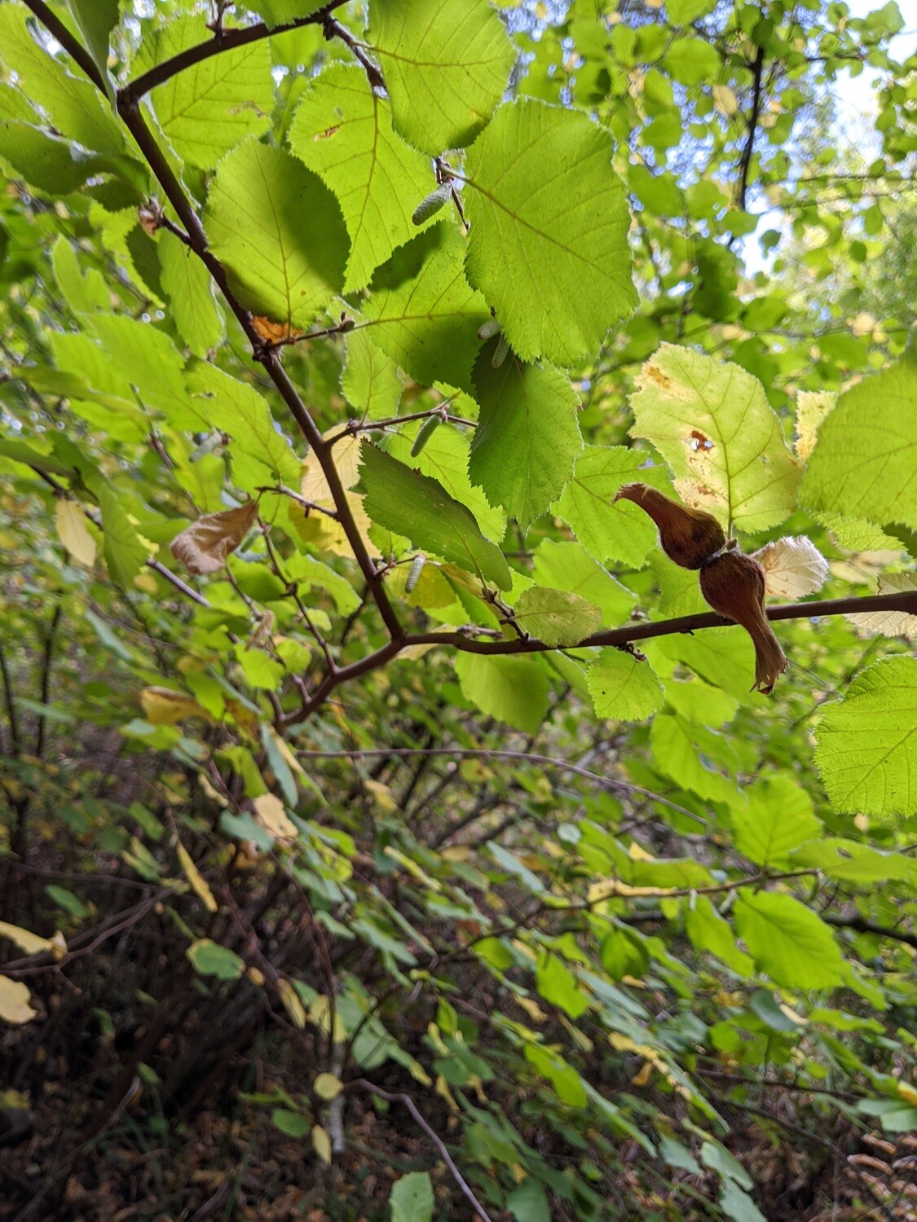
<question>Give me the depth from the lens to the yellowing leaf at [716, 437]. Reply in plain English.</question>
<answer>As far as I can tell, the yellowing leaf at [716, 437] is 19.9 centimeters from the camera.</answer>
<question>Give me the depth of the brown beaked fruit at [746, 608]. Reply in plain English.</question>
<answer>As far as I can tell, the brown beaked fruit at [746, 608] is 17.8 centimeters from the camera.</answer>
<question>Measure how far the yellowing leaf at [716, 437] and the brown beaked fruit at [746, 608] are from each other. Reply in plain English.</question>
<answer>The Euclidean distance from the yellowing leaf at [716, 437] to the brown beaked fruit at [746, 608] measures 4.9 centimeters.</answer>
